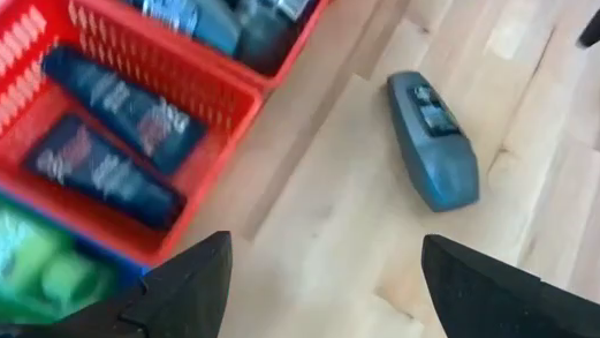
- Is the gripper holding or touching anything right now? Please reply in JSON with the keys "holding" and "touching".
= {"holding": null, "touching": null}
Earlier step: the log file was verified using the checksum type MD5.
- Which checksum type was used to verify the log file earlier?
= MD5
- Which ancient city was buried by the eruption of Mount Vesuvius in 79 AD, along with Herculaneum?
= Pompeii
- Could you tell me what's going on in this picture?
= An open gripper is above a light wooden surface where a dark blue-grey bottle lies, with a red basket of dark tubes and some green items off to the left.
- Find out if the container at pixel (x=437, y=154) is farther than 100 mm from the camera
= Yes
